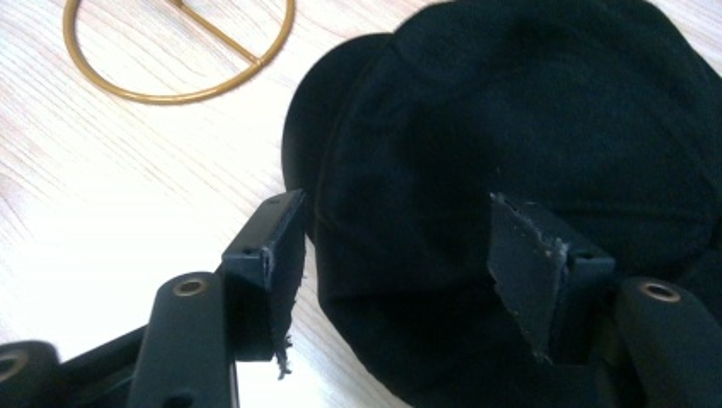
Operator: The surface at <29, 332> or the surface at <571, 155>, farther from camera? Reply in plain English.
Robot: Looks like the surface at <29, 332>.
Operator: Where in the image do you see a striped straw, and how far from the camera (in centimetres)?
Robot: I can't find the striped straw in this picture.
